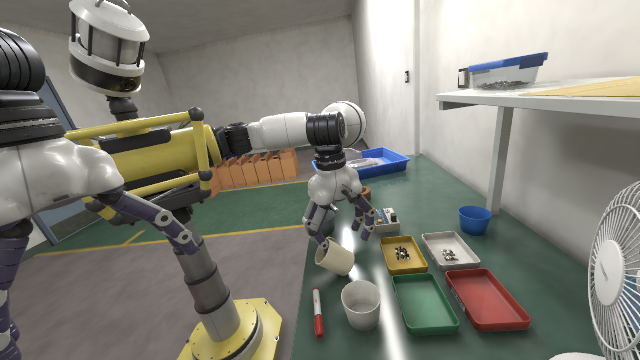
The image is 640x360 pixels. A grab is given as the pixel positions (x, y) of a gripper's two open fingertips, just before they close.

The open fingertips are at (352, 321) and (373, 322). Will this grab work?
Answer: No

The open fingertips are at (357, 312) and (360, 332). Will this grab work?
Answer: Yes

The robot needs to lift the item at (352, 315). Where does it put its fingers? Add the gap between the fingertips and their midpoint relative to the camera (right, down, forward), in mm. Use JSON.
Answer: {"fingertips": [[346, 322], [382, 315]], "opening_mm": 82, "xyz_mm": [99, 312, 504]}

